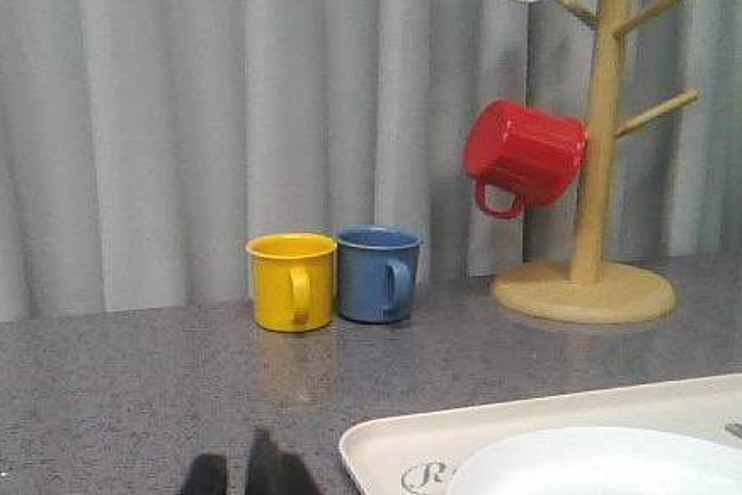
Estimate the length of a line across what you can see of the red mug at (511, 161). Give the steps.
True span ≈ 9.2 cm
Edge pixels: (465, 149), (573, 177)
Span in the image = √((573 - 465)² + (177 - 149)²) = 112 px
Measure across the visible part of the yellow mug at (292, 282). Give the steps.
True span ≈ 6.5 cm
Edge pixels: (254, 282), (332, 282)
Span in the image = 332 - 254 = 78 px
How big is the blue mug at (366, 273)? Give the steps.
True span ≈ 6.7 cm
Edge pixels: (337, 273), (416, 273)
Span in the image = 416 - 337 = 79 px
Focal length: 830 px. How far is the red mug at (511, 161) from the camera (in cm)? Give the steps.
Distance = focal length × true span / span in the image = 830 × 9.2 / 112 = 68.2 cm
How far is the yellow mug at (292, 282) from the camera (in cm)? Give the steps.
Distance = focal length × true span / span in the image = 830 × 6.5 / 78 = 69.2 cm
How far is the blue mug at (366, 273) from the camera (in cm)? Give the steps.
Distance = focal length × true span / span in the image = 830 × 6.7 / 79 = 70.4 cm
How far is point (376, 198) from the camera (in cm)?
78.2
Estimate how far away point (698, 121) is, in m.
0.808
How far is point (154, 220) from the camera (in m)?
0.745
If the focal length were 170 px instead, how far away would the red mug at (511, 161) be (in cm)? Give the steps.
Distance = focal length × true span / span in the image = 170 × 9.2 / 112 = 14.0 cm
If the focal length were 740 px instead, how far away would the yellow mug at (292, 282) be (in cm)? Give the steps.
Distance = focal length × true span / span in the image = 740 × 6.5 / 78 = 61.7 cm
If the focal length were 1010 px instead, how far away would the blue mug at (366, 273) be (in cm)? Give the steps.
Distance = focal length × true span / span in the image = 1010 × 6.7 / 79 = 85.7 cm
